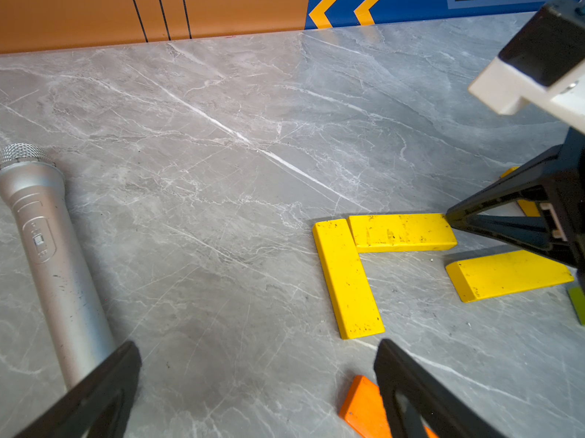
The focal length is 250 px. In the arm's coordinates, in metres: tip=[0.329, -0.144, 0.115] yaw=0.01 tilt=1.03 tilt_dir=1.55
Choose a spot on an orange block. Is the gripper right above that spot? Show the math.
Orange block: at (363, 414)
Going straight down, the gripper lands at: (253, 364)
Error right in the picture ≈ 0.072 m
Error up in the picture ≈ -0.027 m
Picture right, in the arm's axes = (cos(yaw), sin(yaw)) = (cos(0.01), sin(0.01)) = (1.000, 0.010)
Picture up, in the arm's axes = (-sin(yaw), cos(yaw)) = (-0.010, 1.000)
Move = error right * picture right + error up * picture up = 0.072 * (1.000, 0.010) + (-0.027) * (-0.010, 1.000) = (0.072, -0.026) m
Goal = tip + move = (0.329, -0.144) + (0.072, -0.026) = (0.401, -0.170) m
Length of the move = sqrt(0.072^2 + (-0.026)^2) = 0.077 m
Lined up (within 0.02 m)? 0.077 >= 0.02, so no
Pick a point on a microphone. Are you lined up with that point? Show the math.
Microphone: at (27, 178)
Going straight down, the gripper lands at: (253, 364)
Error right in the picture ≈ -0.191 m
Error up in the picture ≈ 0.125 m
Picture right, in the arm's axes = (cos(yaw), sin(yaw)) = (cos(0.01), sin(0.01)) = (1.000, 0.010)
Picture up, in the arm's axes = (-sin(yaw), cos(yaw)) = (-0.010, 1.000)
Move = error right * picture right + error up * picture up = -0.191 * (1.000, 0.010) + 0.125 * (-0.010, 1.000) = (-0.192, 0.123) m
Goal = tip + move = (0.329, -0.144) + (-0.192, 0.123) = (0.137, -0.021) m
Length of the move = sqrt((-0.192)^2 + 0.123^2) = 0.228 m
Lined up (within 0.02 m)? 0.228 >= 0.02, so no
